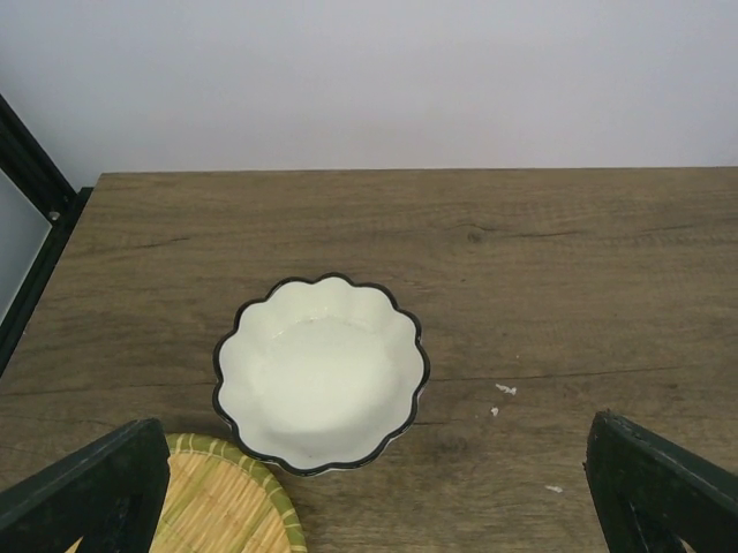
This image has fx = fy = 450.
[request] Hey, can you tell me whether the gripper is to the left of the bowl located at 321,373? Reply YES or NO.
[reply] NO
[request] For the gripper to line itself up with the woven plate located at 232,507, does it need to move left or right?
[reply] Left
[request] To be placed on the woven plate located at 232,507, does the bowl located at 321,373 have to go down or up in the frame?
[reply] Down
[request] Does the gripper overshoot the woven plate located at 232,507 with its fingertips when it advances 0.06 m in its pointing direction? Reply YES or NO.
[reply] NO
[request] Would going 0.3 m forward leave the gripper's fingertips short of the bowl located at 321,373? Reply YES or NO.
[reply] NO
